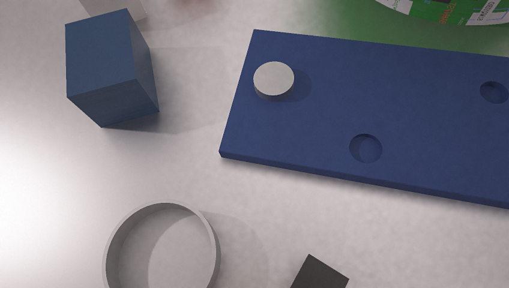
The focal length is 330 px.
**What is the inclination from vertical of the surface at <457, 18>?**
12°

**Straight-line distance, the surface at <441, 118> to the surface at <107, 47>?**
21.8 centimetres

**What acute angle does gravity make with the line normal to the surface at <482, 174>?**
0°

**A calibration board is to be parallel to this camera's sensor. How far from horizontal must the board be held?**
25°

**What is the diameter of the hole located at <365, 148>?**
2.0 centimetres

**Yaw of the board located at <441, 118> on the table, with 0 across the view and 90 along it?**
13°

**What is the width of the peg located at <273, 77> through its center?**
2.7 centimetres

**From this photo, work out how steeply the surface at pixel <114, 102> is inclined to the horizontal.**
90°

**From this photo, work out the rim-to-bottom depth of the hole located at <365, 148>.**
0.4 centimetres

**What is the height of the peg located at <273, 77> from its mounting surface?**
0.8 centimetres

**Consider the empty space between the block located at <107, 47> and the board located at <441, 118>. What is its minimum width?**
5.4 centimetres

